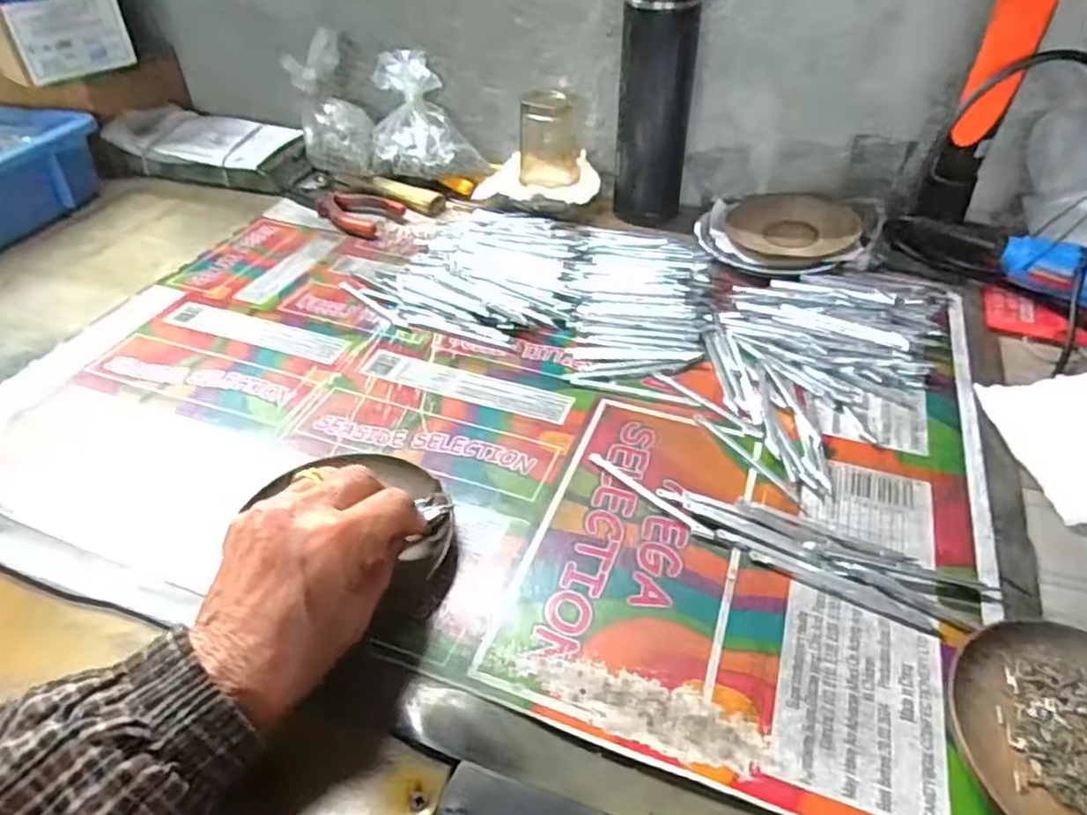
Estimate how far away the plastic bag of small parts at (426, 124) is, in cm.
70.6
